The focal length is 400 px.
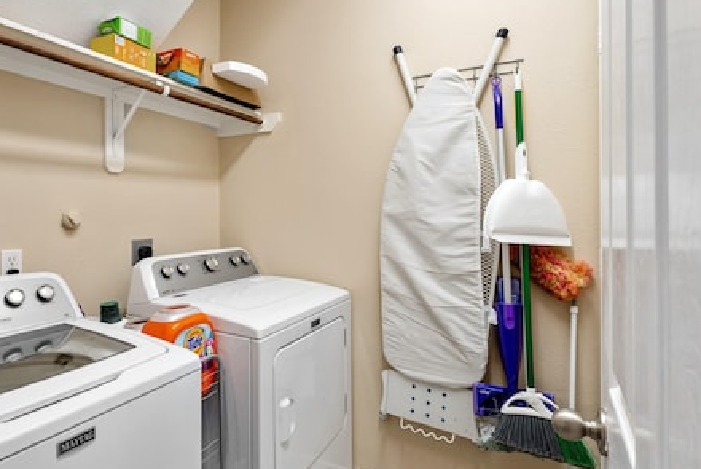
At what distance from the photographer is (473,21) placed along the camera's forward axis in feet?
5.88

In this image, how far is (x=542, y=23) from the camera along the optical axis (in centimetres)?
170

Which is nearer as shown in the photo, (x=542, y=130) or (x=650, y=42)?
(x=650, y=42)

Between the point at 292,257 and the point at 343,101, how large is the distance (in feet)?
2.83

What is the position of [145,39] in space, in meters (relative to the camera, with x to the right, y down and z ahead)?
(-0.86, -0.82, 1.51)

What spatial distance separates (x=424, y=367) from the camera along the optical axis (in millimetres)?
1826

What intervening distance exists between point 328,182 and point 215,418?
120 cm

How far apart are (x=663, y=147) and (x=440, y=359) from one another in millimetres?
1447

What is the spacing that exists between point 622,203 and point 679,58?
375 millimetres

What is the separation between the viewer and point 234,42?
89.1 inches

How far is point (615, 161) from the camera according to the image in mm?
821

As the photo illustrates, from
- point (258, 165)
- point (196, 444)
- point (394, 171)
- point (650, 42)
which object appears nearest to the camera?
point (650, 42)

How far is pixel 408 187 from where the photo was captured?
5.95 ft

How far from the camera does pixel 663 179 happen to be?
18.8 inches

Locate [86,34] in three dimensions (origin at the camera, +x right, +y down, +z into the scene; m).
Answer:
(-1.07, -0.81, 1.42)

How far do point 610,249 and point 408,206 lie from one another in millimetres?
981

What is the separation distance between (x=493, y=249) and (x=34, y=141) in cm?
185

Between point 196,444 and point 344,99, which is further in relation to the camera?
point 344,99

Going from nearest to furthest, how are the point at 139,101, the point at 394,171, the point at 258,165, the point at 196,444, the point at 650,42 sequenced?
1. the point at 650,42
2. the point at 196,444
3. the point at 139,101
4. the point at 394,171
5. the point at 258,165

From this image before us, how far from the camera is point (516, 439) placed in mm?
1559

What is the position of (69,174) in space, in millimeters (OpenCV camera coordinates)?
(-1165, -247, 1461)

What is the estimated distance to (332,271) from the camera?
6.80 ft
